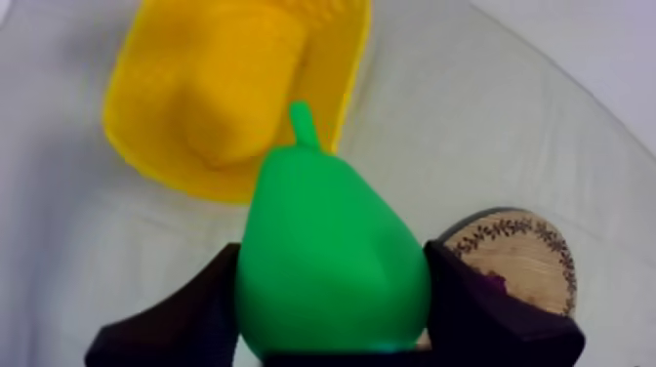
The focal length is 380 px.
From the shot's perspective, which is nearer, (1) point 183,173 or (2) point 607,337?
(1) point 183,173

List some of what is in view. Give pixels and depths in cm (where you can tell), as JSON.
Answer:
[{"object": "pear", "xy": [327, 259]}, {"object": "basket", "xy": [235, 89], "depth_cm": 37.9}]

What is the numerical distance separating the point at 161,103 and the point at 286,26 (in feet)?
0.51

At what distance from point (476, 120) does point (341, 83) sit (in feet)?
0.77

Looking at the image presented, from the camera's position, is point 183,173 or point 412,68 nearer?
point 183,173

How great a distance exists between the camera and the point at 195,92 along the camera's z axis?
1.208ft

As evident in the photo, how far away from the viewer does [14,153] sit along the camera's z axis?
1.082 ft

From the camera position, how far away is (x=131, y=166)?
36.7 cm

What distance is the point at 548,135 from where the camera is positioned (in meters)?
0.48

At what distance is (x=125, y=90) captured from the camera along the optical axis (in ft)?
0.95

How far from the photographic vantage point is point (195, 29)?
0.36m

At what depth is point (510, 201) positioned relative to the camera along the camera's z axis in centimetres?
46.1

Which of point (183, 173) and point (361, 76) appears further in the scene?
point (361, 76)

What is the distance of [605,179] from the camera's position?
20.00 inches

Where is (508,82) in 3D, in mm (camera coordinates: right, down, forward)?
(247, -142, 460)

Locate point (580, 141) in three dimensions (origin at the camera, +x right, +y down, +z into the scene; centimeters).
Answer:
(39.7, -7.2, 49.3)

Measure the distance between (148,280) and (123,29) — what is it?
0.28 metres

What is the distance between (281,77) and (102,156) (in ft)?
0.71
